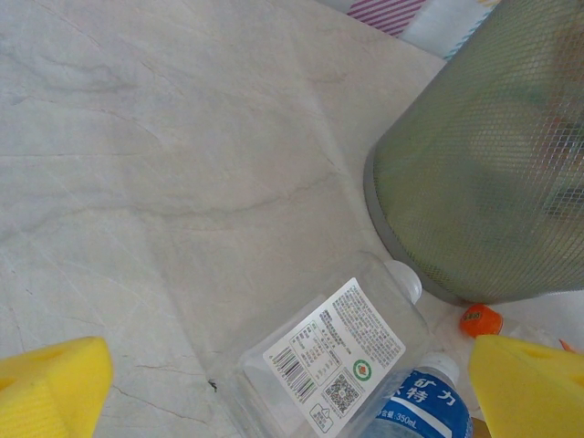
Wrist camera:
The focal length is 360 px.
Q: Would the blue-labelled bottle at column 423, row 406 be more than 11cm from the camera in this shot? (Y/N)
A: Y
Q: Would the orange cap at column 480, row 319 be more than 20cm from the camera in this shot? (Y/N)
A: Y
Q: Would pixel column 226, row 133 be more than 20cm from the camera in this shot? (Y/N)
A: Y
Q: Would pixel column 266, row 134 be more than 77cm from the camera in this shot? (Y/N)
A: N
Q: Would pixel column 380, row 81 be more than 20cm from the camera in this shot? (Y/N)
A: Y
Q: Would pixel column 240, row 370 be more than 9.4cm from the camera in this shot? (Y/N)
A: Y
